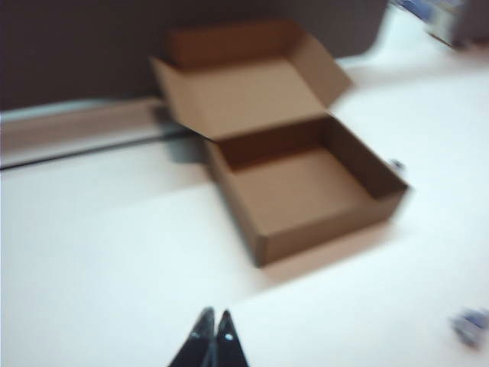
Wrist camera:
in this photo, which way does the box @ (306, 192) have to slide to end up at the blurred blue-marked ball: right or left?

Right

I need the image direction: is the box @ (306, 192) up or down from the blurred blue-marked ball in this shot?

Up

